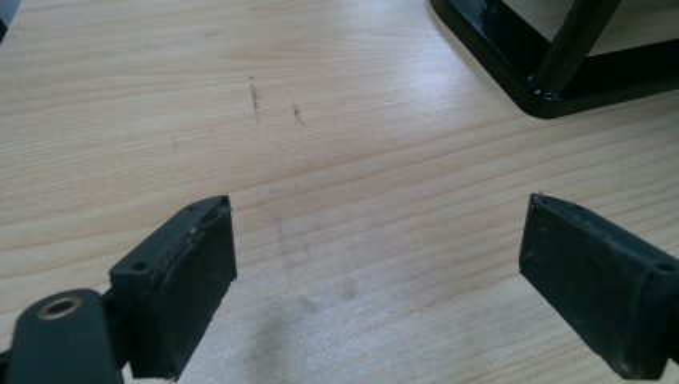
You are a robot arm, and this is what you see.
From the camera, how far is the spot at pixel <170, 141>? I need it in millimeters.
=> Approximately 177mm.
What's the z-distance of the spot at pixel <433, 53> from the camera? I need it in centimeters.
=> It's about 22.1cm away.
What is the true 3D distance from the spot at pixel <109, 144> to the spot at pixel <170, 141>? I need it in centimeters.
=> About 3.1cm apart.
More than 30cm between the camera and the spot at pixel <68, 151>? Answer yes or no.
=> no
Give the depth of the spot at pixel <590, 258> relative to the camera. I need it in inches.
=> Roughly 2.8in from the viewpoint.
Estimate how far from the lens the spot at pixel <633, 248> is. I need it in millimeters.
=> 63mm, roughly.
